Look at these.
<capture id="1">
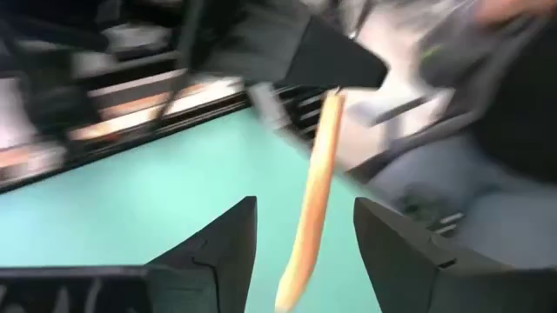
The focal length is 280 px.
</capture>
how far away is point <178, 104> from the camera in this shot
65.2 cm

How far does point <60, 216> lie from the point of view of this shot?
40.1 cm

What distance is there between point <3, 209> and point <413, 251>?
57.3 cm

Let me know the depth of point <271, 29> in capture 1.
11.1 cm

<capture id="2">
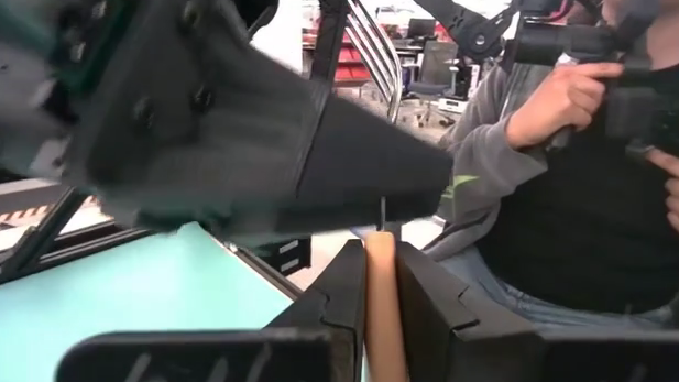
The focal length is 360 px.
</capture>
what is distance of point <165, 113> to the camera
8.4 cm

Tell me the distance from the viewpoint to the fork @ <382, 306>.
8.5 cm

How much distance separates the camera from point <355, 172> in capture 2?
8.7 cm

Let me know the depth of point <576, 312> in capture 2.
52.4 cm

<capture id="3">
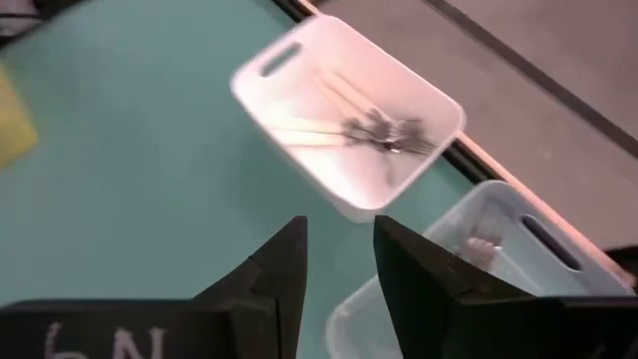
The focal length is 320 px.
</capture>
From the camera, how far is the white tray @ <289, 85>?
37.5 cm

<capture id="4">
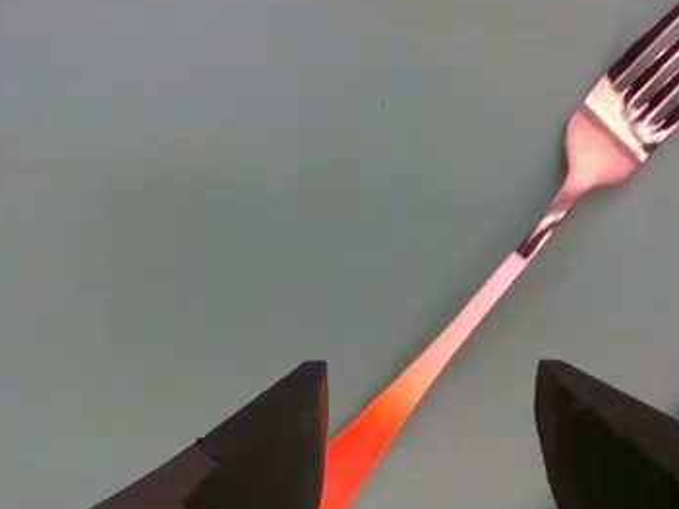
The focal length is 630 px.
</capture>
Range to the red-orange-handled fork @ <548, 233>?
15.9 cm

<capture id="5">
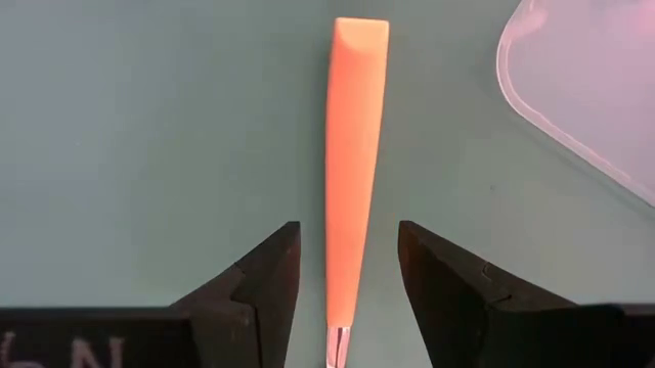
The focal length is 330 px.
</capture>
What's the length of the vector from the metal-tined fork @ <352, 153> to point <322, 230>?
3.8 cm

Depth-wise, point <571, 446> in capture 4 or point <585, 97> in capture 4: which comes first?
point <571, 446> in capture 4

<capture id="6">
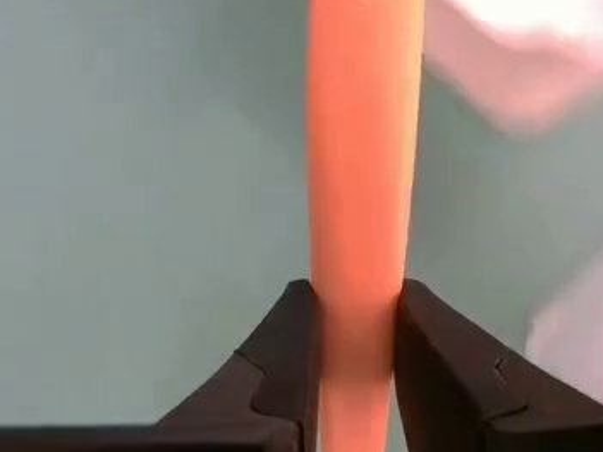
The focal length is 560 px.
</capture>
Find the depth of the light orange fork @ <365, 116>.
8.4 cm

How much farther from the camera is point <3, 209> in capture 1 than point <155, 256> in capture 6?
18.1 cm

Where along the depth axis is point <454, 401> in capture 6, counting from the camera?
7.0 cm

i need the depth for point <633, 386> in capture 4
16.4 cm

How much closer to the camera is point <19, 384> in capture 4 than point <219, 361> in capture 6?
5.4 cm

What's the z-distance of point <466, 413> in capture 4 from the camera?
16.9 cm

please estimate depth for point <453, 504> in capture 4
17.3 cm

